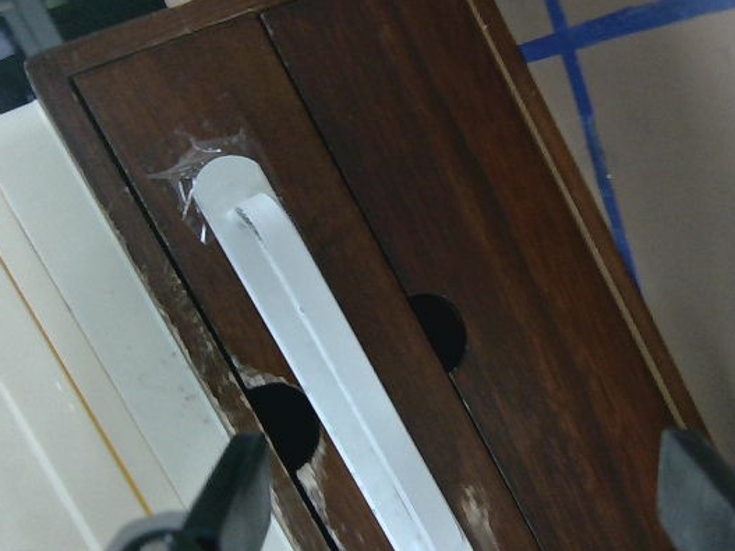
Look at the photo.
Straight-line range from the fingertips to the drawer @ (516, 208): 173 millimetres.
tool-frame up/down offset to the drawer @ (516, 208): Up 37 millimetres.
